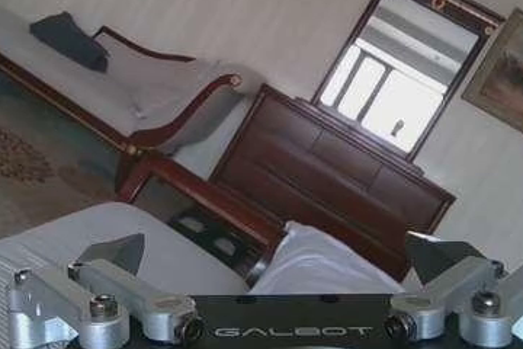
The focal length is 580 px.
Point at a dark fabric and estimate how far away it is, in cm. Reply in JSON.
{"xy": [57, 29], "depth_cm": 339.0}
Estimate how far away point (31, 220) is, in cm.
213.7
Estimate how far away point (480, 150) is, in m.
3.29
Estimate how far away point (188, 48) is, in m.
3.61
